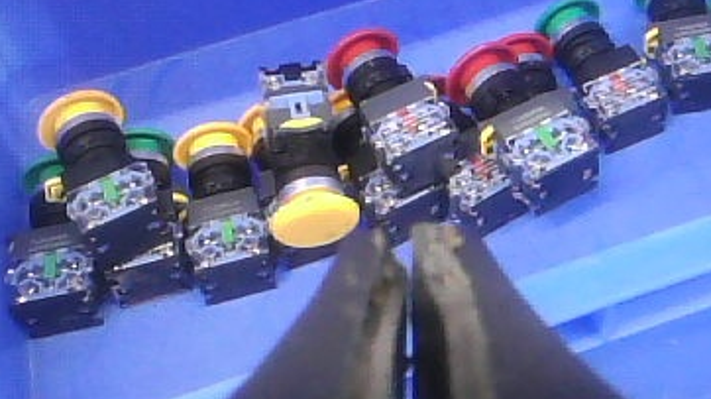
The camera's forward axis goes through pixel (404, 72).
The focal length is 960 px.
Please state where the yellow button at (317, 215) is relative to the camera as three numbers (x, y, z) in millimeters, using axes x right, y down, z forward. -37, 60, 402
